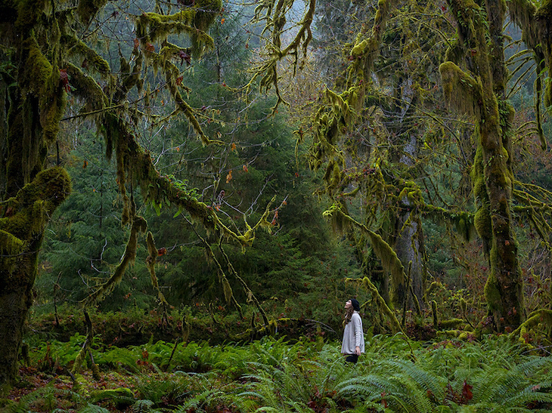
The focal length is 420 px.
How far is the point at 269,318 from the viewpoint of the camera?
10133mm

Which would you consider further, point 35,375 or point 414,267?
point 414,267

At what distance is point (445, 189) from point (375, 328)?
899 cm

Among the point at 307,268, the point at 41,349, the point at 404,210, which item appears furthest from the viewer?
the point at 307,268

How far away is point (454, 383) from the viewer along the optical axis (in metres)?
4.35

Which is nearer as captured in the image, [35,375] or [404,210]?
[35,375]

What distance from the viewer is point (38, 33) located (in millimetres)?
4922

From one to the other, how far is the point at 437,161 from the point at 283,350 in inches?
310

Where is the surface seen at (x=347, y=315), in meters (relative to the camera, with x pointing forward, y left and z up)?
(7.05, -1.20, -1.85)

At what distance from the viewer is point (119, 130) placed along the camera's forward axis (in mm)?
6383

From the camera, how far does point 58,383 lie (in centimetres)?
556

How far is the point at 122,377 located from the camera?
6.38 meters

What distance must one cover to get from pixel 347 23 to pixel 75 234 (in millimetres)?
11527

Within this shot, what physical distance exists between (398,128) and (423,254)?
403 centimetres

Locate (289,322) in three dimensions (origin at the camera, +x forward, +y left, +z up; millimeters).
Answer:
(11484, -384, -3195)

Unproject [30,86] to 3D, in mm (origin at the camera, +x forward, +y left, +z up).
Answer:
(4477, 2624, 1286)

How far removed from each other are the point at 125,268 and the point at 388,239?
736 centimetres

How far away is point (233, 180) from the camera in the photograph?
46.0ft

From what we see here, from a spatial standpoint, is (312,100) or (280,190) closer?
(312,100)

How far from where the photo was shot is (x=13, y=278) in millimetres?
4387

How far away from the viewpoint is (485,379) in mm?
3977

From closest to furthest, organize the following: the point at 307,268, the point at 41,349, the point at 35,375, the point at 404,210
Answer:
1. the point at 35,375
2. the point at 41,349
3. the point at 404,210
4. the point at 307,268

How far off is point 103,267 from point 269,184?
19.9 ft
